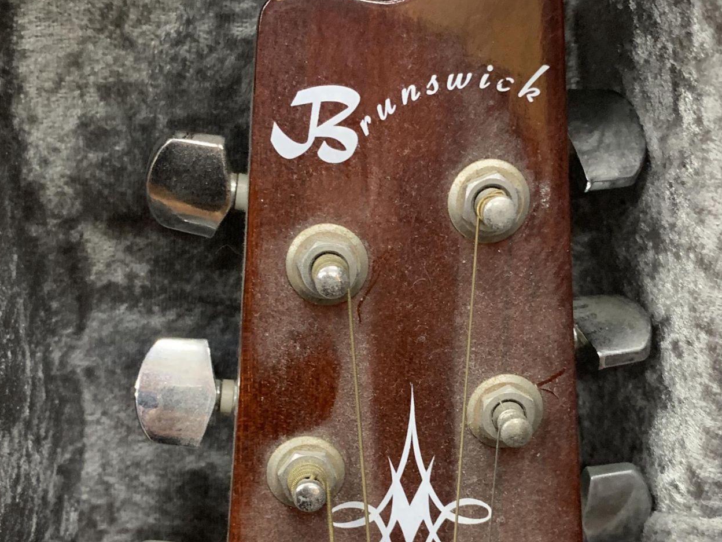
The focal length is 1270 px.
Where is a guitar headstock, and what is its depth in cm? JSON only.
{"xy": [402, 410], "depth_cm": 25.2}
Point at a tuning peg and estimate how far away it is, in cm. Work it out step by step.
Location: (180, 392)
Opposite edges: (176, 443), (183, 339)
Apparent size = sqrt((183 - 176)^2 + (443 - 339)^2) = 104 px
True size ≈ 2.1 cm
Depth = focal length * true size / apparent size = 1270 * 2.1 / 104 = 25.6 cm
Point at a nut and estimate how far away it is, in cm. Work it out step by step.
Location: (476, 187)
Opposite edges: (456, 227), (516, 169)
Apparent size = sqrt((516 - 456)^2 + (227 - 169)^2) = 83 px
True size ≈ 1.6 cm
Depth = focal length * true size / apparent size = 1270 * 1.6 / 83 = 24.5 cm
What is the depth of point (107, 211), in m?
0.29
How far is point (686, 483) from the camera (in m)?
0.28
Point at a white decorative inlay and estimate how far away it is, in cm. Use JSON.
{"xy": [411, 517], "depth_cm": 25.9}
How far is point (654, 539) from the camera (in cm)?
28.7
